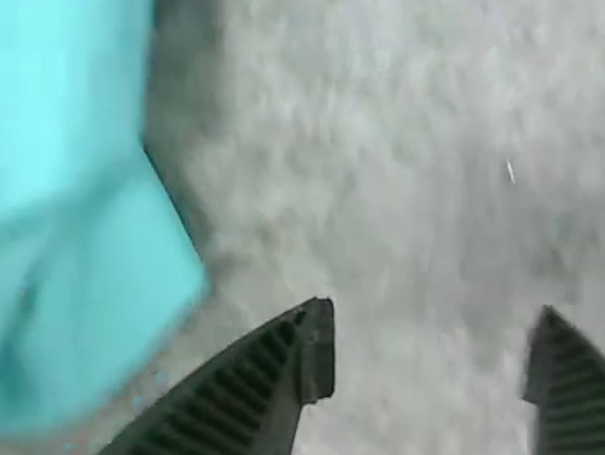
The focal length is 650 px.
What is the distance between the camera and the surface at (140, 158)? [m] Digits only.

0.172

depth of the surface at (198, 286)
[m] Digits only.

0.183

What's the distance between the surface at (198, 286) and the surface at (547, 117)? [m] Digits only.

0.107

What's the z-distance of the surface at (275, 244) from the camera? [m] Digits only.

0.188

